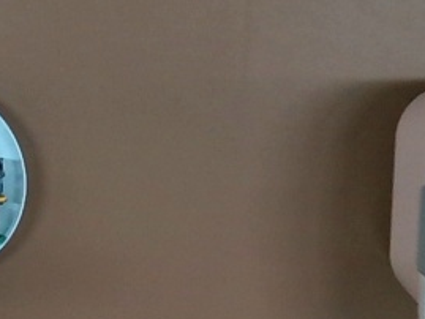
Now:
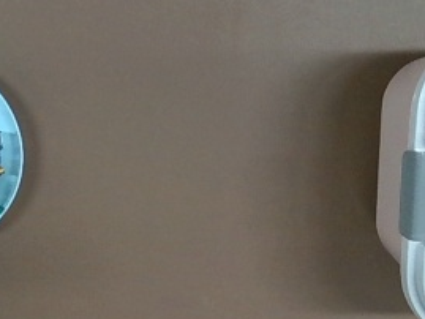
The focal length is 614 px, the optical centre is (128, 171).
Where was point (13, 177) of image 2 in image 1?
[15, 205]
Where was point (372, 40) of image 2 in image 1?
[385, 68]
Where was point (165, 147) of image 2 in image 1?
[172, 176]
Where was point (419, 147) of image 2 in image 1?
out of view
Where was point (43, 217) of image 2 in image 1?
[46, 246]
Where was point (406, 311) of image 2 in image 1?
out of view
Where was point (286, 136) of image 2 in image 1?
[297, 166]
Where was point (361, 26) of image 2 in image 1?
[374, 53]
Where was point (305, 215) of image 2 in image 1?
[316, 247]
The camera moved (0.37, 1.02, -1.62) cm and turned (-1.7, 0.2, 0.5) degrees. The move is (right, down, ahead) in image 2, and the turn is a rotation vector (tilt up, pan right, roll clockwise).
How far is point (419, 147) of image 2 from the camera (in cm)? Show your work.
Same point in image 1: out of view, so can't triangulate
Depth ≈ 43.0 cm
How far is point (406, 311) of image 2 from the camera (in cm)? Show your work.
Same point in image 1: out of view, so can't triangulate
Depth ≈ 61.0 cm
